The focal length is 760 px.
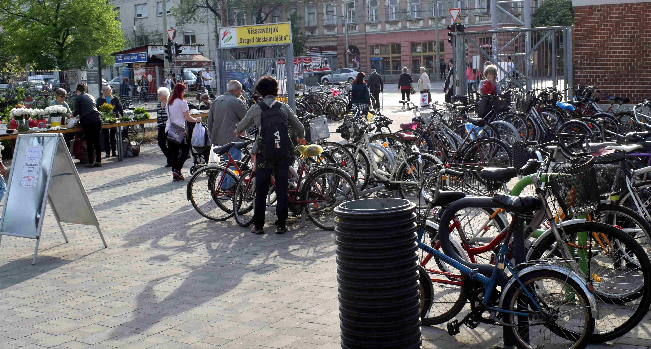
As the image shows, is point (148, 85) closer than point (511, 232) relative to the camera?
No

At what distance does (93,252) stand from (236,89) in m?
3.77

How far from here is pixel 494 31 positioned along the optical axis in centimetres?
1690

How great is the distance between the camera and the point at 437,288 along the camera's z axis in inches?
215

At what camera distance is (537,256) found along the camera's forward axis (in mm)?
4760

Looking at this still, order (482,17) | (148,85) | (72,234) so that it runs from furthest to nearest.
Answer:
1. (482,17)
2. (148,85)
3. (72,234)

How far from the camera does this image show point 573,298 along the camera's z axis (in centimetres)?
431

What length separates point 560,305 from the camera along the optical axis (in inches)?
173

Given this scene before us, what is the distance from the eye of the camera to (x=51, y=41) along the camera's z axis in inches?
1731

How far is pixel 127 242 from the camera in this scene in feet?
28.4

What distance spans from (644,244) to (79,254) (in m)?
5.70

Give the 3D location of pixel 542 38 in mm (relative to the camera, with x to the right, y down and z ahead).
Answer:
(4809, -3030, 16604)

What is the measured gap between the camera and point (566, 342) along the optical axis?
4.50m

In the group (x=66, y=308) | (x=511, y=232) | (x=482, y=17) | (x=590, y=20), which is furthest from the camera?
(x=482, y=17)

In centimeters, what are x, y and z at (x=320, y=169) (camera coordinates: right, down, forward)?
(-6, -6, 851)

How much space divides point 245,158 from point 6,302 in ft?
11.7

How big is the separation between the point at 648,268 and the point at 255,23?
61.6 m

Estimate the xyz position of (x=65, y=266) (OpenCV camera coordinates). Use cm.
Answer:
(-260, 92, 773)

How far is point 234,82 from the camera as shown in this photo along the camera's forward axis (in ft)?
36.5

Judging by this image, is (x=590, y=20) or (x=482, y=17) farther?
(x=482, y=17)

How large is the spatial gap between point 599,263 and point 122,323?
348 centimetres

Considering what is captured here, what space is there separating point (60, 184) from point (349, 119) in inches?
181
